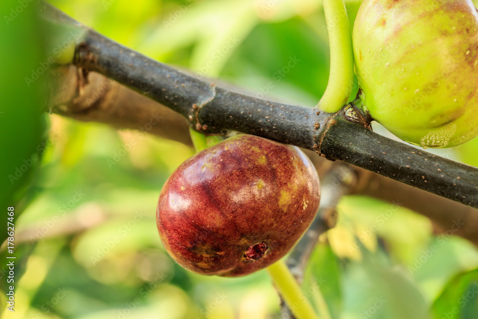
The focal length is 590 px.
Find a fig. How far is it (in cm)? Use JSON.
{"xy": [238, 206], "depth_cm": 16.0}
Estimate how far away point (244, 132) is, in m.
0.176
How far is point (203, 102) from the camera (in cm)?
17.7
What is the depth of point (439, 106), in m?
0.148
